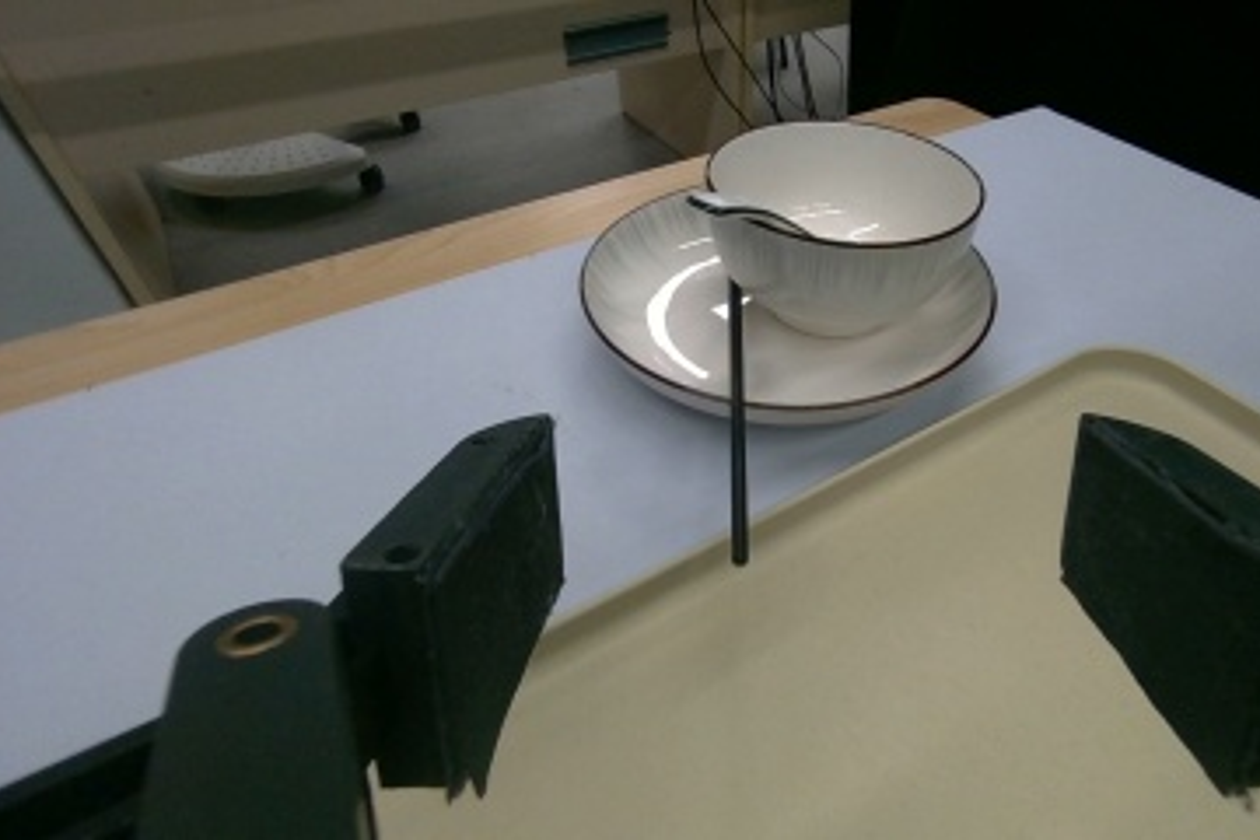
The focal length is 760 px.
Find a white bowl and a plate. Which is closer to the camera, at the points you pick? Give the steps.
White bowl: at (873, 183), depth ≈ 35.8 cm
Plate: at (820, 379), depth ≈ 31.9 cm
Depths: 31.9 < 35.8
Answer: plate
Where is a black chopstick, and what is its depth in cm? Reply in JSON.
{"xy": [736, 309], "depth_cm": 31.0}
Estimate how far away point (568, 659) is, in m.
0.23
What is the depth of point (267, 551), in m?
0.26
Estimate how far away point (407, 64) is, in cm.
123.3
